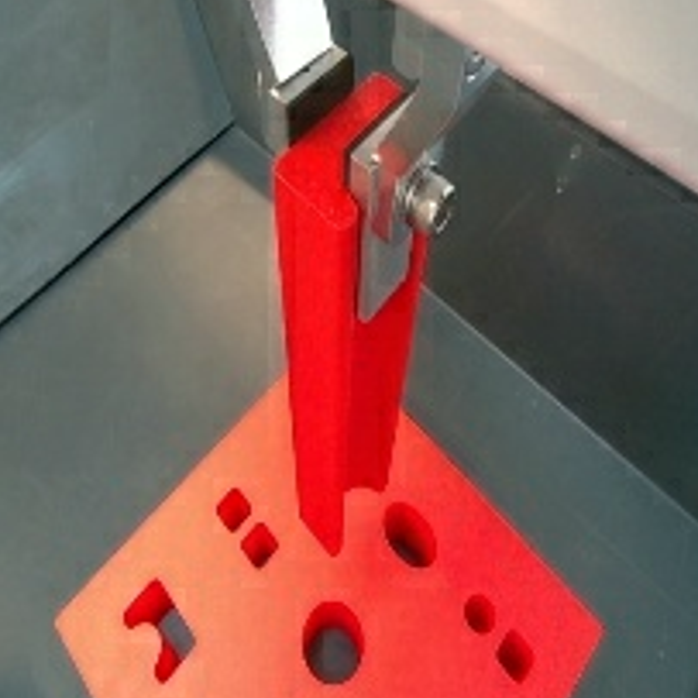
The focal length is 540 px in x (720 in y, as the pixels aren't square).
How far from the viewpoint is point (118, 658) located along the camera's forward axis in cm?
29.3

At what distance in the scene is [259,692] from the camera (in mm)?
290

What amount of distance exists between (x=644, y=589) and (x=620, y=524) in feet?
0.118

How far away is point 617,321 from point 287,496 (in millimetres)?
246

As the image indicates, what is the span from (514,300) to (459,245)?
0.055 metres

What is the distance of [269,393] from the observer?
1.218ft

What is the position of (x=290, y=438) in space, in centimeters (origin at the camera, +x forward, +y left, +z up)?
(35.8, 4.0, -4.5)

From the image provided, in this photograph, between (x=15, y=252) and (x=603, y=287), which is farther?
(x=15, y=252)

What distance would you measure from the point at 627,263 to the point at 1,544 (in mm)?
457

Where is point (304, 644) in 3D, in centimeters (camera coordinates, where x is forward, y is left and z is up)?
(31.2, 2.7, -13.1)

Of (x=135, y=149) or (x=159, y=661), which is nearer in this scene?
(x=159, y=661)

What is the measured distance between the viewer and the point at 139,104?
50.2 cm

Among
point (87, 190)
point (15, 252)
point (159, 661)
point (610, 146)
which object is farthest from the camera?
point (87, 190)

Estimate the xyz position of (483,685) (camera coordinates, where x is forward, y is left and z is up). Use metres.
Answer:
(0.299, -0.074, -0.141)

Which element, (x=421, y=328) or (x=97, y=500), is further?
(x=421, y=328)

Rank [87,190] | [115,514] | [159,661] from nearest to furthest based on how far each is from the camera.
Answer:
[159,661]
[115,514]
[87,190]

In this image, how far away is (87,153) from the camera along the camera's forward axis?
47.5cm

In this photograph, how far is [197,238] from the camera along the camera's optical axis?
19.50 inches

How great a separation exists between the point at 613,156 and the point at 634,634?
0.235m

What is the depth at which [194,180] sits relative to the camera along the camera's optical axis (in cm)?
52.9

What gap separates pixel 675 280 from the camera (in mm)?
350

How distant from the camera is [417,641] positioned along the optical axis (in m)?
0.307

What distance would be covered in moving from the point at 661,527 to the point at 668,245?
15.7 centimetres
